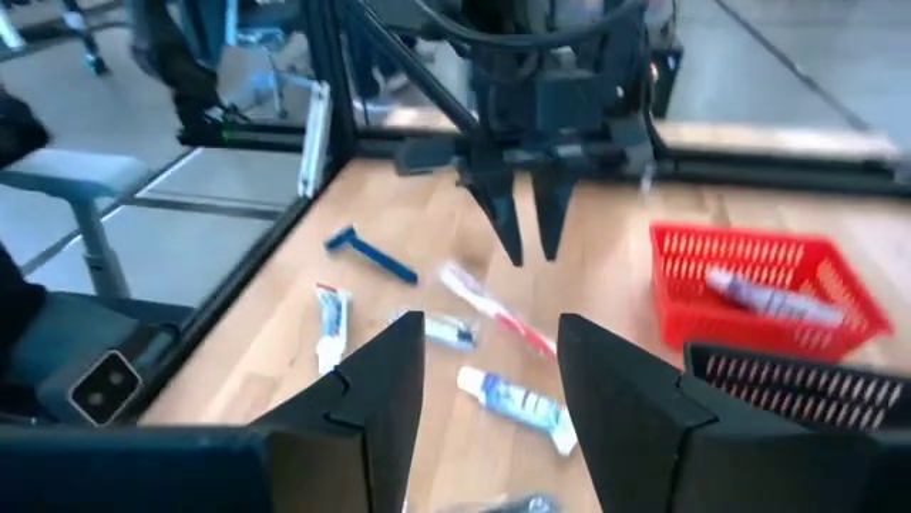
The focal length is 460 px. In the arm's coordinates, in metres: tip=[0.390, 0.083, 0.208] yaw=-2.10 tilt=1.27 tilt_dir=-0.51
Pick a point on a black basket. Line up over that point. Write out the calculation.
Black basket: pixel (836, 398)
Spot straight below the gripper: below the image
Gap right in the image: about 0.239 m
Gap up in the image: about 0.113 m
Image right, in the arm's axes = (cos(yaw), sin(yaw)) = (cos(-2.10), sin(-2.10)) = (-0.505, -0.863)
Image up, in the arm's axes = (-sin(yaw), cos(yaw)) = (0.863, -0.505)
Move = gap right * image right + gap up * image up = 0.239 * (-0.505, -0.863) + 0.113 * (0.863, -0.505) = (-0.023, -0.263) m
Goal = tip + move = (0.390, 0.083) + (-0.023, -0.263) = (0.367, -0.180) m
Distance to move = sqrt((-0.023)^2 + (-0.263)^2) = 0.264 m
Lined up before moving (within 0.02 m)? 0.264 >= 0.02, so no
